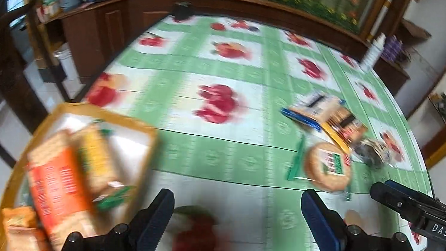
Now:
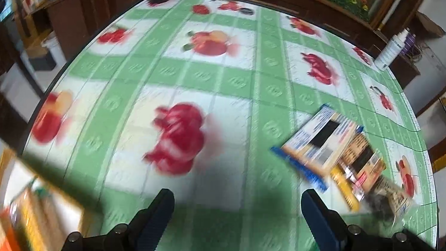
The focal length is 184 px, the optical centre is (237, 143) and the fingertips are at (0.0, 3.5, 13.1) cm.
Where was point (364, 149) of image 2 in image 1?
[348, 116]
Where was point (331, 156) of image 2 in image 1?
[322, 112]
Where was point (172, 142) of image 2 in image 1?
[213, 105]
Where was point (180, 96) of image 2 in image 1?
[215, 80]
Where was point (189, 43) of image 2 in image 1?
[215, 49]
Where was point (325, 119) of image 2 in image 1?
[317, 96]
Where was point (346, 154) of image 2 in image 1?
[334, 117]
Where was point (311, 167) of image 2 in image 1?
[309, 117]
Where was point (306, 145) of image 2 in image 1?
[304, 107]
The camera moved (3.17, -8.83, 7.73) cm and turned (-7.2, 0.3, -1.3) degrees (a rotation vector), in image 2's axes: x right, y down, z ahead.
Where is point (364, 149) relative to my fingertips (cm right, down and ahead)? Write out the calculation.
In image 1: (348, 116)
Lens distortion: too large to triangulate
Depth: about 20.3 cm
Right of the camera: about 17.1 cm
Down from the camera: about 0.8 cm
From the fingertips = (right, down, depth) - fingertips = (17.1, 0.8, 20.3) - (0.0, 3.5, 13.1) = (17.1, -2.7, 7.2) cm
If I closed now, would that point be between the fingertips? no
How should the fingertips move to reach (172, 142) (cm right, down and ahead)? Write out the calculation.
In image 1: (213, 105)
Lens distortion: small
With the camera's turn undone = (213, 105) rotated by (7.2, -0.3, 1.3) degrees = (212, 80)
Disparity in y = 80 - 142 = -62 px
Pixels from centre = 80 - 143 = -63 px
Depth = (focal length * move down - pixels from centre * move ahead) / disparity = (184 * (-8.83) - (-63) * 7.73) / (-62) = (-1624.72 - (-486.99)) / (-62) = -1137.73 / (-62) = 18.4 cm
Right of the camera: about -6.8 cm
Down from the camera: about 0.0 cm
From the fingertips = (right, down, depth) - fingertips = (-6.8, 0.0, 18.4) - (0.0, 3.5, 13.1) = (-6.8, -3.5, 5.3) cm
If I closed now, would that point be between the fingertips? no
